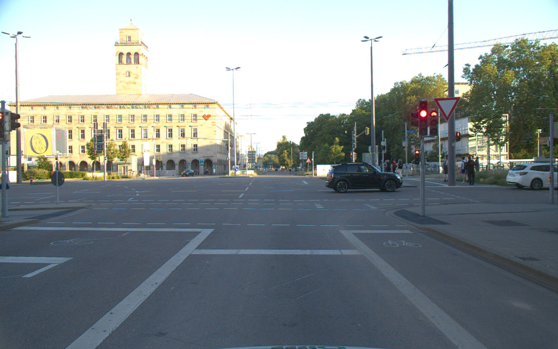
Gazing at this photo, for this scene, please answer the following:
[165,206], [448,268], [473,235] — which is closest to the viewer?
[448,268]

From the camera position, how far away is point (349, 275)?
22.7 feet

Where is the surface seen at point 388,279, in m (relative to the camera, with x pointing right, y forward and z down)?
(1.50, 6.71, 1.47)

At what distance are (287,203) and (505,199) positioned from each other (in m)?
9.75

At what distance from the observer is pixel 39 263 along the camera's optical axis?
25.1 ft

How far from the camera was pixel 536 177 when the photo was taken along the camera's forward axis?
26.2 m

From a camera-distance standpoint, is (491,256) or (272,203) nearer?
(491,256)

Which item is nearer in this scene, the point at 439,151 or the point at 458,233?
the point at 458,233

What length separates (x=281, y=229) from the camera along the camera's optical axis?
39.9 feet

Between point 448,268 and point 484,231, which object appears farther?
point 484,231

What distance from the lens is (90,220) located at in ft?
45.1

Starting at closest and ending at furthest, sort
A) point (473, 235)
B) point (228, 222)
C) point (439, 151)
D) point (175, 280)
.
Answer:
point (175, 280) → point (473, 235) → point (228, 222) → point (439, 151)

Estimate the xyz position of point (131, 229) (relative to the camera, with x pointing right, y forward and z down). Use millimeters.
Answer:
(-3890, 11977, 1395)

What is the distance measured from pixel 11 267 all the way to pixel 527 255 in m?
8.51

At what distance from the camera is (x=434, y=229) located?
38.4 feet

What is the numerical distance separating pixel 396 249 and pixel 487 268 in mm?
1971

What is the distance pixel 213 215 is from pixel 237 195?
9845 mm

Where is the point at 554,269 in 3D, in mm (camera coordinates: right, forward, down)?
(3976, 6881, 1370)

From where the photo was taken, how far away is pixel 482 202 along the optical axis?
19797 mm

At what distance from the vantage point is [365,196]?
23209 mm

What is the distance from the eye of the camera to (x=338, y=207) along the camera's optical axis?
18080mm

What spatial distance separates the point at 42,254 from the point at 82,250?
2.32 ft

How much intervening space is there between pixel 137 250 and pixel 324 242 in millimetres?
3842
